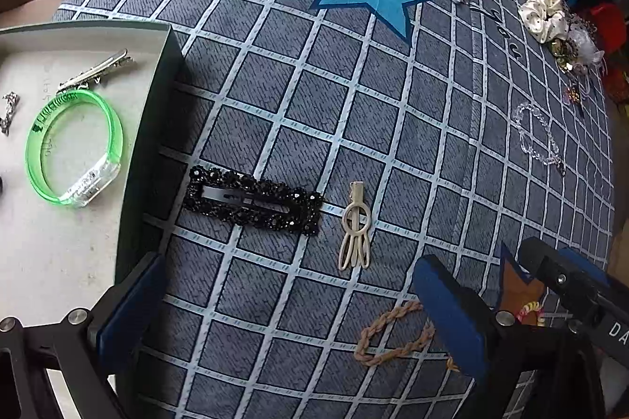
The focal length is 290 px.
### At a 2 in opening, is the black beaded hair clip at pixel 227,196 narrow enough for the gripper fingers? (Y/N)
Y

### Which direction, right or left, would a robot push the silver clip at pixel 119,60 to get it to the black beaded hair clip at pixel 227,196?
right

### vertically in the picture, does the black beaded hair clip at pixel 227,196 go down or up to reach the silver clip at pixel 119,60?
up

